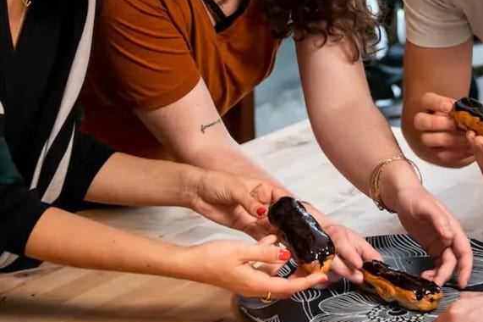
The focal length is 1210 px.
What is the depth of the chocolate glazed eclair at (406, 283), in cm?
166.6
